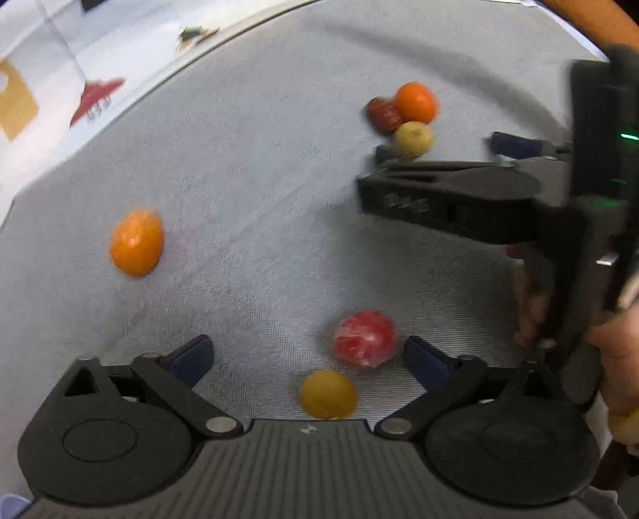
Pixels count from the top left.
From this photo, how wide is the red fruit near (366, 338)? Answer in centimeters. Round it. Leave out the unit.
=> 3
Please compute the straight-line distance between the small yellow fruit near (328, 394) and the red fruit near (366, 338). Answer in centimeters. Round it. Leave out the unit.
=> 3
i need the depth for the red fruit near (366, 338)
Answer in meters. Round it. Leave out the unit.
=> 0.13
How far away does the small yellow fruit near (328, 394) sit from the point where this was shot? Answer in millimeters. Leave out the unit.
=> 126
